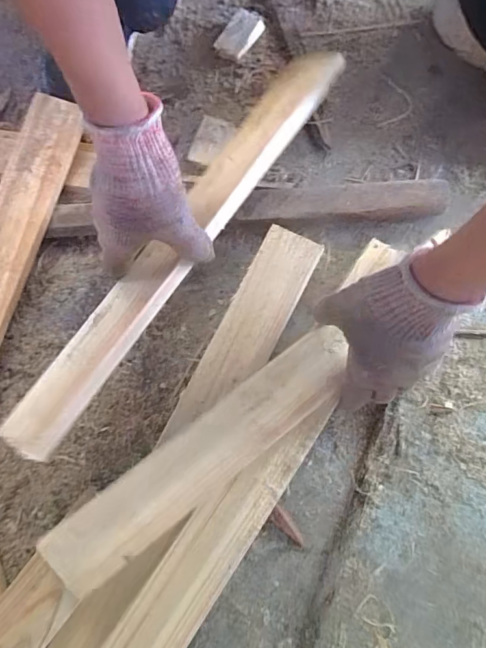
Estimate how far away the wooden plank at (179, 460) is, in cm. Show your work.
Edges: (55, 574), (347, 347)
Actual size ≈ 34.2 cm
Apparent size = sqrt((347 - 55)^2 + (574 - 347)^2) = 370 px
Focal length ≈ 430 px
Distance = focal length * actual size / apparent size = 430 * 34.2 / 370 = 39.7 cm
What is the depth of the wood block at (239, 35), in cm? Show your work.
Edges: (256, 12), (222, 57)
Actual size ≈ 7.4 cm
Apparent size = sqrt((256 - 222)^2 + (57 - 12)^2) = 56 px
Distance = focal length * actual size / apparent size = 430 * 7.4 / 56 = 56.8 cm
